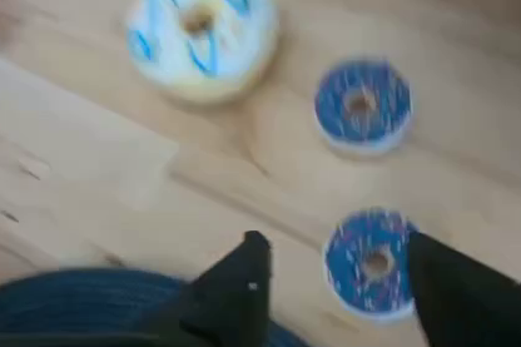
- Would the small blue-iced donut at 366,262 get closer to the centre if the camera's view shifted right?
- yes
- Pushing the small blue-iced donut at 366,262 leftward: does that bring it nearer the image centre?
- yes
